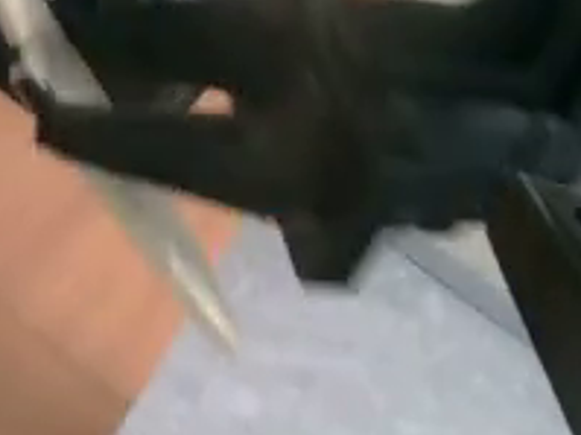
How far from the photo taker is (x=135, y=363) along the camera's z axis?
0.580 m

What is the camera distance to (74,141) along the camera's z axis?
27.2 centimetres

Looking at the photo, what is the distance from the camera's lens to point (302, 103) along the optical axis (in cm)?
28.6

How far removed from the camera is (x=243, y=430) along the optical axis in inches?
68.95

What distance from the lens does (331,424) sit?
1.924 meters

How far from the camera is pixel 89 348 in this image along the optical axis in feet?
1.877

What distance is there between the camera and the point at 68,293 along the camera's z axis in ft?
1.939

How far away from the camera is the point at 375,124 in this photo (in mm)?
279
